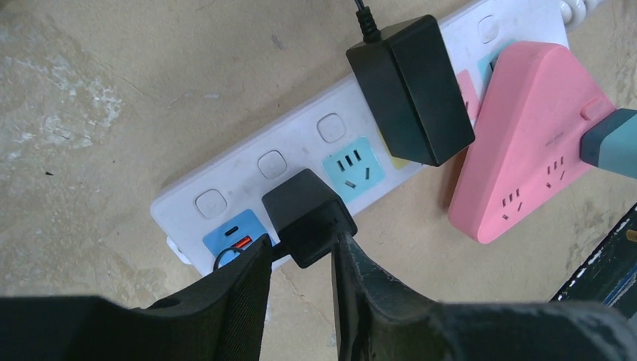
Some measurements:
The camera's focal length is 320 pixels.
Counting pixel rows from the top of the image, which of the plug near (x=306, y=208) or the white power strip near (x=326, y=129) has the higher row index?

the plug

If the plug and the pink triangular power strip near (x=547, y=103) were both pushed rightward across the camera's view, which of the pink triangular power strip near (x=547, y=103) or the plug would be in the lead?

the pink triangular power strip

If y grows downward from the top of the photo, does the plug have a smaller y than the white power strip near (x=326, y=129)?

no

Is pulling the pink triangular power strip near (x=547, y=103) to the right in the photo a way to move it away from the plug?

yes

